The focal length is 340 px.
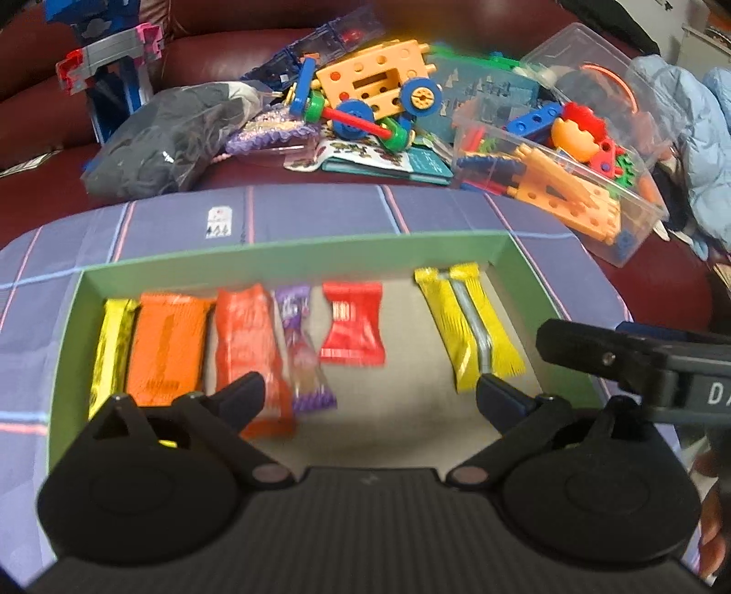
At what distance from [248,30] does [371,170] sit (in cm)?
49.6

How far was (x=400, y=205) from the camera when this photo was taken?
0.393 metres

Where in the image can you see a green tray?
(293,255)

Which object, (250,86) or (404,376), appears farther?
(250,86)

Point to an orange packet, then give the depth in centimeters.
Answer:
(167,343), 21.8 centimeters

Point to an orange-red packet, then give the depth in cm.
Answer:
(249, 347), 23.6 cm

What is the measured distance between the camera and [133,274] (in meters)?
0.224

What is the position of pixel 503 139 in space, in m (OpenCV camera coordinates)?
(0.211, -0.239, 0.461)

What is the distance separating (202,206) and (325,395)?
26.1 cm

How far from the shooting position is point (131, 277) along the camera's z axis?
0.226 m

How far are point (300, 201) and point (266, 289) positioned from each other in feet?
0.470

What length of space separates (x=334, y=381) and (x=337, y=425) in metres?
0.034

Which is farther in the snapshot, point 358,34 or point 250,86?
point 358,34

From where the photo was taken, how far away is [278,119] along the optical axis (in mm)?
478

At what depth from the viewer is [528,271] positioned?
0.907 ft

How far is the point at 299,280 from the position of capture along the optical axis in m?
0.280

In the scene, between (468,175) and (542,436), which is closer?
(542,436)

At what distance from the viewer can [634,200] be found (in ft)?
1.266

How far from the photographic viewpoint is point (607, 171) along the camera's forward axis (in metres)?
0.486

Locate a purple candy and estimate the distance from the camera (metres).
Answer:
[302, 357], 0.237 metres

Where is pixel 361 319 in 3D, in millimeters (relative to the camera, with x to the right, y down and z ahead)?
(-5, 21, 262)

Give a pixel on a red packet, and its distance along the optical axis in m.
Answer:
(352,328), 0.256 m

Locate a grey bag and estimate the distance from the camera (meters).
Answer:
[169,136], 0.333 meters
